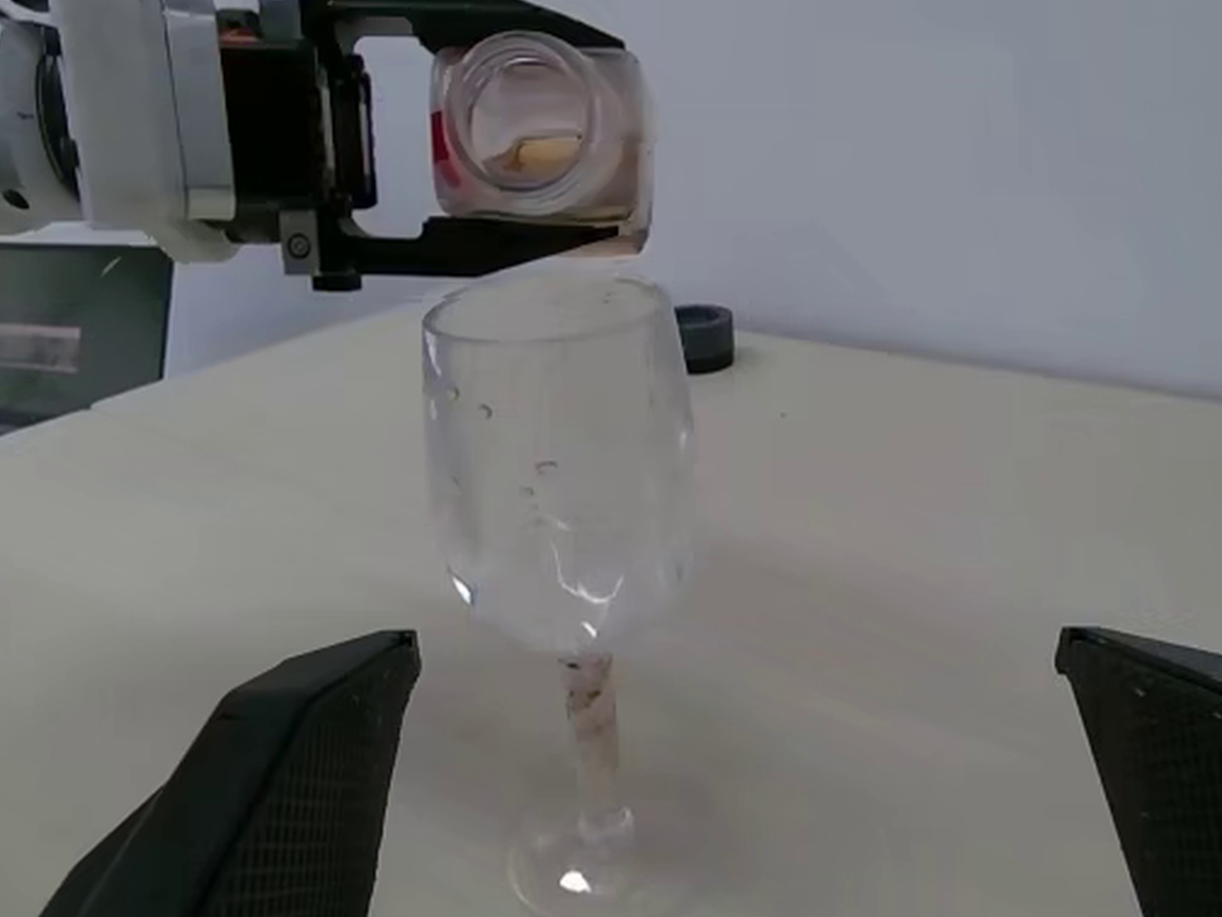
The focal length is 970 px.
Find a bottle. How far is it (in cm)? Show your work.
Position in the image: (544, 132)
Edges: (432, 143), (651, 143)
Span in pixels = 651 - 432 = 219 px
True span ~ 5.5 cm
Distance from the camera = focal length * true span / span in pixels = 970 * 5.5 / 219 = 24.4 cm
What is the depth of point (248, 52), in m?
0.229
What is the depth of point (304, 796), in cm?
7.2
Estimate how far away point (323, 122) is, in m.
0.241
